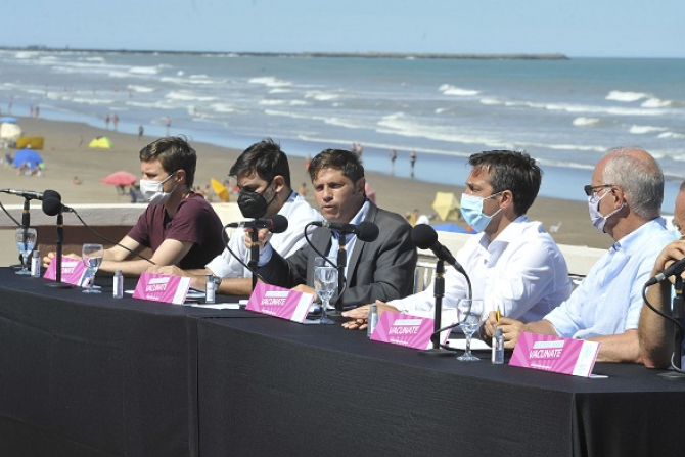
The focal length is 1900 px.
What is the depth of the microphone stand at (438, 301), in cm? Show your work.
Opposite edges: (442, 259), (426, 354)
Real size across the line of sight ≈ 25.3 cm
Apparent size = sqrt((442 - 426)^2 + (354 - 259)^2) = 96 px
Depth = focal length * real size / apparent size = 1900 * 25.3 / 96 = 500.7 cm
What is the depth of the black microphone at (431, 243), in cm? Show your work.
Opposite edges: (426, 224), (464, 274)
Real size across the line of sight ≈ 16.1 cm
Apparent size = sqrt((464 - 426)^2 + (274 - 224)^2) = 63 px
Depth = focal length * real size / apparent size = 1900 * 16.1 / 63 = 485.6 cm
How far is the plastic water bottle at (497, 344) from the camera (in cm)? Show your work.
Opposite edges: (497, 327), (497, 364)
Real size across the line of sight ≈ 9.3 cm
Apparent size = 364 - 327 = 37 px
Depth = focal length * real size / apparent size = 1900 * 9.3 / 37 = 477.6 cm
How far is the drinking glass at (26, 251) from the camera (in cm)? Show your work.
Opposite edges: (26, 227), (26, 275)
Real size across the line of sight ≈ 19.1 cm
Apparent size = 275 - 227 = 48 px
Depth = focal length * real size / apparent size = 1900 * 19.1 / 48 = 756.0 cm
